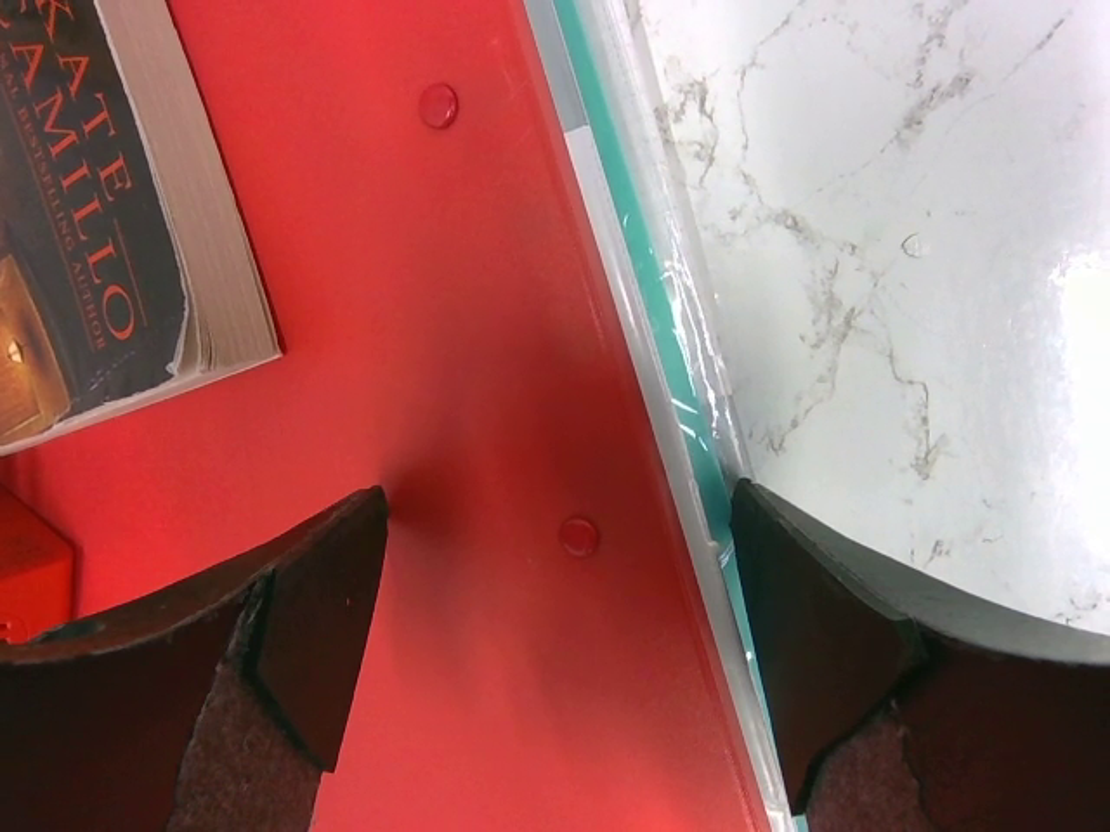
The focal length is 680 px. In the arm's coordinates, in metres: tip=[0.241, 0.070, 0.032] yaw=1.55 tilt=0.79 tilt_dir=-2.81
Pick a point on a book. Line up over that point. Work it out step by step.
Book: pixel (132, 299)
Spot straight below the gripper: (559, 501)
Offset right in the image ≈ -0.094 m
Offset up in the image ≈ 0.045 m
Image right, in the arm's axes = (cos(yaw), sin(yaw)) = (cos(1.55), sin(1.55)) = (0.021, 1.000)
Image up, in the arm's axes = (-sin(yaw), cos(yaw)) = (-1.000, 0.021)
Move = offset right * image right + offset up * image up = -0.094 * (0.021, 1.000) + 0.045 * (-1.000, 0.021) = (-0.047, -0.093) m
Goal = tip + move = (0.241, 0.070) + (-0.047, -0.093) = (0.194, -0.023) m
Length of the move = sqrt((-0.047)^2 + (-0.093)^2) = 0.104 m
Lined up before moving (within 0.02 m)? 0.104 >= 0.02, so no
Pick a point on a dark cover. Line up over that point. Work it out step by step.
Dark cover: pixel (87, 243)
Spot straight below the gripper: (559, 501)
Offset right in the image ≈ -0.106 m
Offset up in the image ≈ 0.058 m
Image right, in the arm's axes = (cos(yaw), sin(yaw)) = (cos(1.55), sin(1.55)) = (0.021, 1.000)
Image up, in the arm's axes = (-sin(yaw), cos(yaw)) = (-1.000, 0.021)
Move = offset right * image right + offset up * image up = -0.106 * (0.021, 1.000) + 0.058 * (-1.000, 0.021) = (-0.060, -0.105) m
Goal = tip + move = (0.241, 0.070) + (-0.060, -0.105) = (0.181, -0.035) m
Length of the move = sqrt((-0.060)^2 + (-0.105)^2) = 0.121 m
Lined up before moving (within 0.02 m)? 0.121 >= 0.02, so no
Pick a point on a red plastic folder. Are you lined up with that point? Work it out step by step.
Red plastic folder: pixel (541, 689)
Spot straight below the gripper: (559, 501)
Offset right in the image ≈ -0.006 m
Offset up in the image ≈ -0.047 m
Image right, in the arm's axes = (cos(yaw), sin(yaw)) = (cos(1.55), sin(1.55)) = (0.021, 1.000)
Image up, in the arm's axes = (-sin(yaw), cos(yaw)) = (-1.000, 0.021)
Move = offset right * image right + offset up * image up = -0.006 * (0.021, 1.000) + (-0.047) * (-1.000, 0.021) = (0.047, -0.007) m
Goal = tip + move = (0.241, 0.070) + (0.047, -0.007) = (0.288, 0.063) m
Length of the move = sqrt(0.047^2 + (-0.007)^2) = 0.048 m
Lined up (within 0.02 m)? 0.048 >= 0.02, so no
